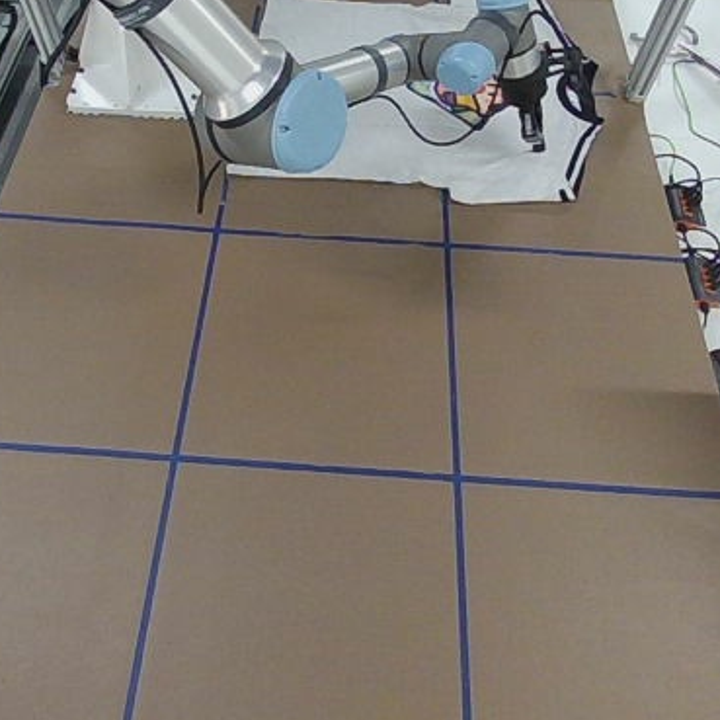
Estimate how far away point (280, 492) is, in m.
0.99
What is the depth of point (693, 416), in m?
1.06
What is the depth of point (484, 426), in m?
1.05
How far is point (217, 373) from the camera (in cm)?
110.1
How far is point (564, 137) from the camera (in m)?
1.38
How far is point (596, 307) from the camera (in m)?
1.17
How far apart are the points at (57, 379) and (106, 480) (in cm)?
18.1
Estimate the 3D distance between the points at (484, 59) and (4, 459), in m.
0.90
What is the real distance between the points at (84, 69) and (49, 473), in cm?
82.6
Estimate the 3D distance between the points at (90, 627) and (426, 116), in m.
1.02
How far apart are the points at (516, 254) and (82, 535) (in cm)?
80.1
